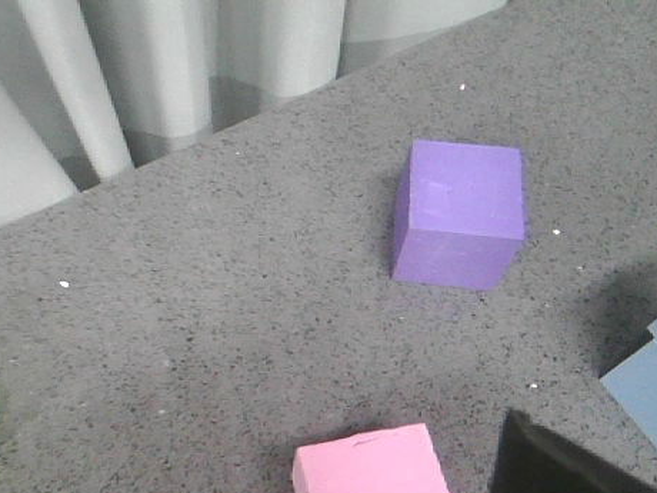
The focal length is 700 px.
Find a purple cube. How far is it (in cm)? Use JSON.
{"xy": [459, 207], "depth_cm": 37.2}
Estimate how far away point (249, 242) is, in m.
0.437
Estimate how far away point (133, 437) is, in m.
0.385
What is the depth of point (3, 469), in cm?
38.0
